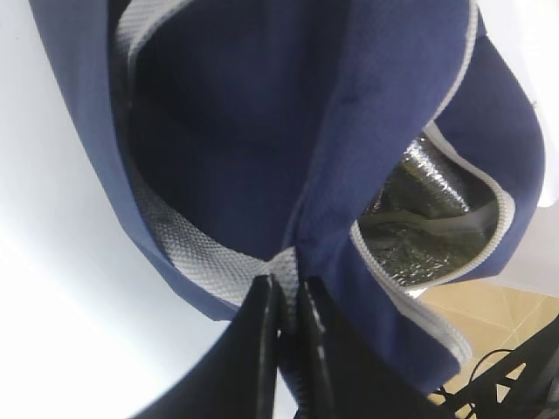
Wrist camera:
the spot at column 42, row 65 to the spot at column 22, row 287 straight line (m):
0.122
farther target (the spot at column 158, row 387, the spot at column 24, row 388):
spot at column 158, row 387
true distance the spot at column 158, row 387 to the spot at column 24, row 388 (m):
0.075
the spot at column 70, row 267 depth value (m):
0.247
